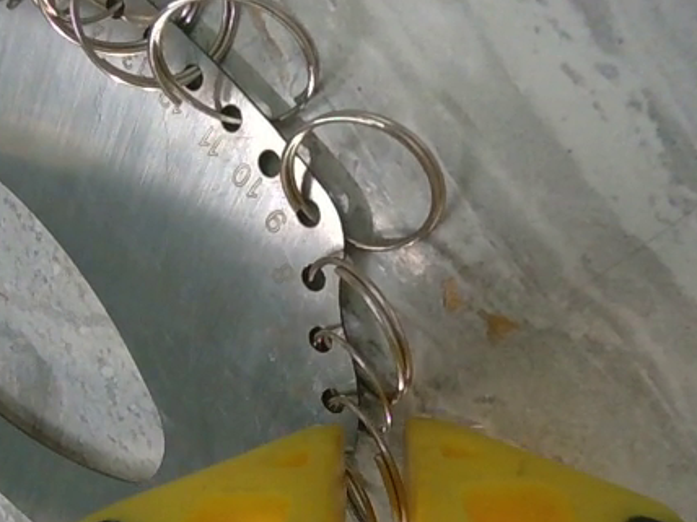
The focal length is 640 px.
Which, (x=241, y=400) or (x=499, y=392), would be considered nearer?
(x=499, y=392)

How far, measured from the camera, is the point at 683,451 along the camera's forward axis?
0.081m

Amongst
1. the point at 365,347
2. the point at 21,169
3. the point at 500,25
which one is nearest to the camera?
the point at 500,25

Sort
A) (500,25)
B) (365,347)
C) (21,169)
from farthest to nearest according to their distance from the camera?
(21,169) → (365,347) → (500,25)

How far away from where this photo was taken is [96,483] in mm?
140

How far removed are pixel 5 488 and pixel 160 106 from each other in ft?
0.357

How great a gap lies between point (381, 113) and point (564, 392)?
4.6 centimetres

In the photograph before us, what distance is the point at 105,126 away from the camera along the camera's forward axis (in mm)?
112

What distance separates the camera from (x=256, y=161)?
0.323ft

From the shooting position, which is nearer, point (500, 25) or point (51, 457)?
point (500, 25)

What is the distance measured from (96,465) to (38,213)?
0.180 feet

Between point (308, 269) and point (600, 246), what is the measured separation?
0.043 m

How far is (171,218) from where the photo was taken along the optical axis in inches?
4.36

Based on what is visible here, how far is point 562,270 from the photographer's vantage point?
83 millimetres

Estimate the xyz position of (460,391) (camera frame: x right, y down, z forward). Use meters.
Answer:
(0.016, 0.019, 0.094)

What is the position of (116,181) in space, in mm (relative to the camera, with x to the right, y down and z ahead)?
(-42, -14, 115)

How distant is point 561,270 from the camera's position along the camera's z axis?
0.083 m

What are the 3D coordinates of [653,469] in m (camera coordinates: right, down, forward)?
(0.040, 0.027, 0.084)

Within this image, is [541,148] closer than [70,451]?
Yes

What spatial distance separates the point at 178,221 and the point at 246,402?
0.033m

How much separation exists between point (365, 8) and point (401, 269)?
0.123ft

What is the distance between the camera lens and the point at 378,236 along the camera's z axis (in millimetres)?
94

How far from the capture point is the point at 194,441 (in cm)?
12.2
